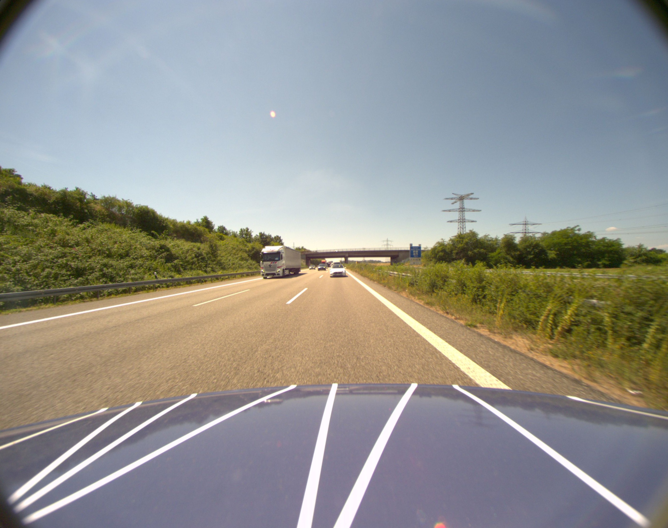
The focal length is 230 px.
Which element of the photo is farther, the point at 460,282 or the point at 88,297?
the point at 88,297

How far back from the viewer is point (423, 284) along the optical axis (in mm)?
10995

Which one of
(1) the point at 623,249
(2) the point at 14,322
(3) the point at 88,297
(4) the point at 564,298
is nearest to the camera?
(4) the point at 564,298

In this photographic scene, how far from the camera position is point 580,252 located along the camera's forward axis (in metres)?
77.0

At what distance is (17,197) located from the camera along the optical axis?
1771 cm

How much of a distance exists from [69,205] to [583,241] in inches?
4401

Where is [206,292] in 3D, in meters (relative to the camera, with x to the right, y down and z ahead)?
(-8.56, 1.71, 15.52)

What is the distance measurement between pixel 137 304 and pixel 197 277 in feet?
35.6

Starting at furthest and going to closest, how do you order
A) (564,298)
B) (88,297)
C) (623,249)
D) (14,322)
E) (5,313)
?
(623,249)
(88,297)
(5,313)
(14,322)
(564,298)

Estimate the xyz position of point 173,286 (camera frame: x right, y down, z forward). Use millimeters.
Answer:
(-13243, 1638, 19131)

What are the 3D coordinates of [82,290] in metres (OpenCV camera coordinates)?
(-12.94, 1.22, 12.01)

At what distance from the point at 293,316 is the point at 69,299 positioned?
47.7 ft

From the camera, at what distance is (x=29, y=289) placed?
11736 millimetres

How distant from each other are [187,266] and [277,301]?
67.5ft

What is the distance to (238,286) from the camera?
1921 centimetres

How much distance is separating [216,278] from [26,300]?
19.1 m

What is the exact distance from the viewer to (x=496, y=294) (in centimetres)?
631

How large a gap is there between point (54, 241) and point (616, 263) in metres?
120

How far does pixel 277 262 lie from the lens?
27.9 m

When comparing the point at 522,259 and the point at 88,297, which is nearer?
the point at 88,297

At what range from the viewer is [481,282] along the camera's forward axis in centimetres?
698

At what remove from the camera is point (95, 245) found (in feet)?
60.0
